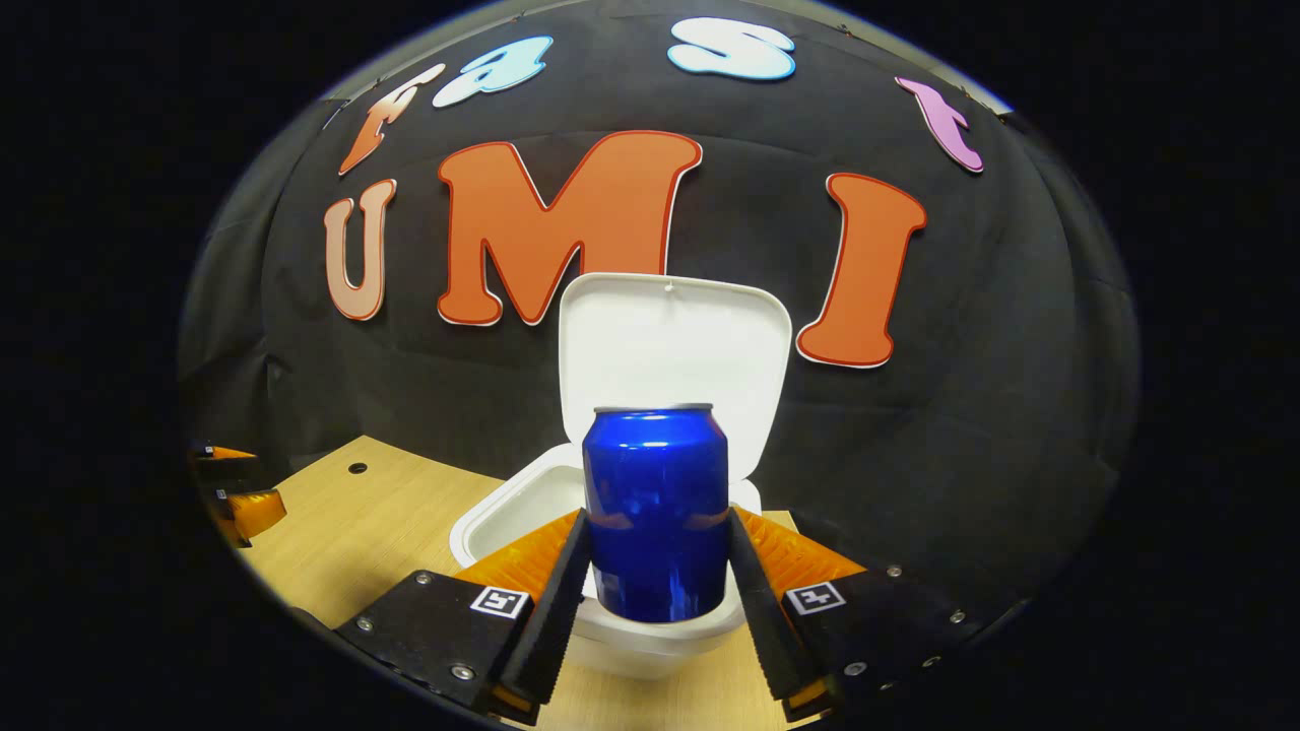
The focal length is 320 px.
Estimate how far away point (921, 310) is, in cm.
33.3
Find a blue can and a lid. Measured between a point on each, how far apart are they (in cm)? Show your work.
Blue can: pixel (652, 448), depth ~ 10.5 cm
Lid: pixel (670, 338), depth ~ 24.7 cm
Offset across the image ~ 6.1 cm
Depth offset = 24.7 - 10.5 = 14.2 cm
Straight-line distance = sqrt(offset across the image**2 + depth offset**2) = sqrt(6.1**2 + 14.2**2) = 15.5 cm
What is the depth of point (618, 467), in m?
0.107
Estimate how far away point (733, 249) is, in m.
0.332
